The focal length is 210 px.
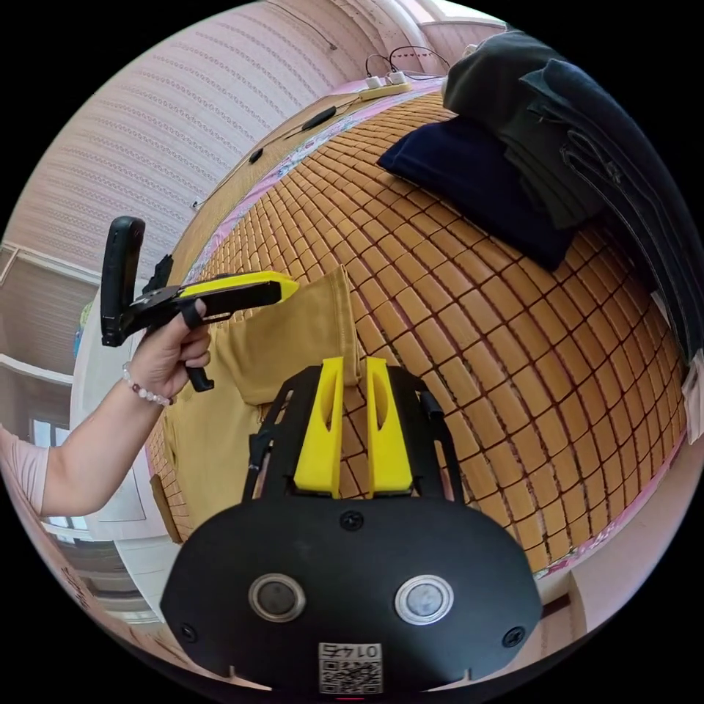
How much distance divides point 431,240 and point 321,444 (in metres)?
0.213

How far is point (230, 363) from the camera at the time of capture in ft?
1.033

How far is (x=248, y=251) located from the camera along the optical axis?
367 mm

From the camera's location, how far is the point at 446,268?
0.567 ft

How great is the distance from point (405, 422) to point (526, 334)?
140mm

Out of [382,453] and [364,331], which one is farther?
[364,331]

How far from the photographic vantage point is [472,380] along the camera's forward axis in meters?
0.149

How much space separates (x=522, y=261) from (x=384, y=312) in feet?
0.475

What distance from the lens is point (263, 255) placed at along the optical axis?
1.076ft

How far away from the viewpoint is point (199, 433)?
349 millimetres

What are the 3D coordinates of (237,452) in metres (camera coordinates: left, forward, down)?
(0.183, 0.273, 0.148)

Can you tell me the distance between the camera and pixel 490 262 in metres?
0.153

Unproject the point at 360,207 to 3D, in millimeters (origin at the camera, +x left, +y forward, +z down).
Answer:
(-9, 241, -207)

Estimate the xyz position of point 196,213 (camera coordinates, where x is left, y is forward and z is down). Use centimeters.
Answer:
(111.6, 97.7, -101.5)

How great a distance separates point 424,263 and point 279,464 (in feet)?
0.664

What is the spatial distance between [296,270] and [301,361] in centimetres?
13.8

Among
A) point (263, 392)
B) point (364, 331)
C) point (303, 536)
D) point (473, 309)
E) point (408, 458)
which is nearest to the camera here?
point (303, 536)

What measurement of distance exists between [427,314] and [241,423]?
29.3cm

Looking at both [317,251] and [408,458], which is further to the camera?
[317,251]

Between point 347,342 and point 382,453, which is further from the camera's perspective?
point 347,342

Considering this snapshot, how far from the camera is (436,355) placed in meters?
0.166

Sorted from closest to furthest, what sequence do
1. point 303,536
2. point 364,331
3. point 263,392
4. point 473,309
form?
point 303,536 < point 473,309 < point 364,331 < point 263,392

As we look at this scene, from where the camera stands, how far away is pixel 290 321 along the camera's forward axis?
10.08 inches
